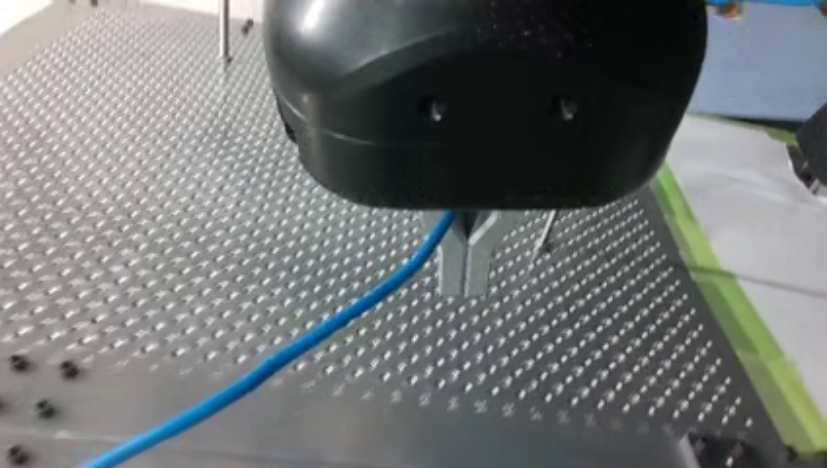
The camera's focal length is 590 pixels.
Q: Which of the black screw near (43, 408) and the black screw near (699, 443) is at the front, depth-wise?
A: black screw near (43, 408)
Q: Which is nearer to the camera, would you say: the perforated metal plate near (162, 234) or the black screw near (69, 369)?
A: black screw
